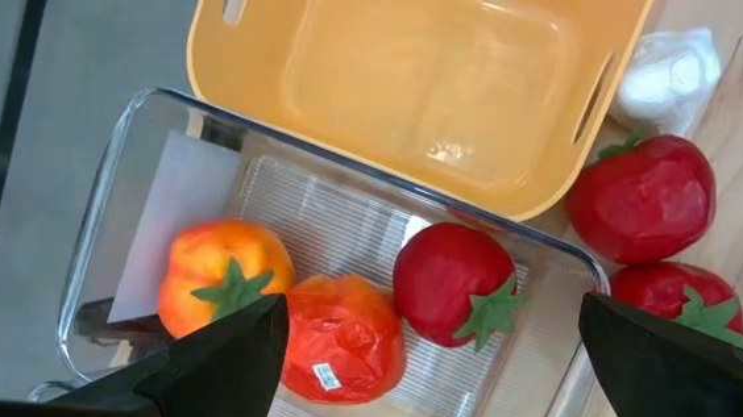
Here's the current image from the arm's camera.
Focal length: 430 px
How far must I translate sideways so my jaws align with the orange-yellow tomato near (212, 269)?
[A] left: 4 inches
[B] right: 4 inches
A
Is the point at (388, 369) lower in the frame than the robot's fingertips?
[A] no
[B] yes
B
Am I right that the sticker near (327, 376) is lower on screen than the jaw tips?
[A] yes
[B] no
A
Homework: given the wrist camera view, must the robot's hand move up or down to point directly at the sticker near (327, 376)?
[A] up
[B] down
B
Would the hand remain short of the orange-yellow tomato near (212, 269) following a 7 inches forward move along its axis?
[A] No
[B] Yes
A
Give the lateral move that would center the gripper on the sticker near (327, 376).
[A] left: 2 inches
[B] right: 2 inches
A
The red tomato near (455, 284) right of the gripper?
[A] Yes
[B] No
A
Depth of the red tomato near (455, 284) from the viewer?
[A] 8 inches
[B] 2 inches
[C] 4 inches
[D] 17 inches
A
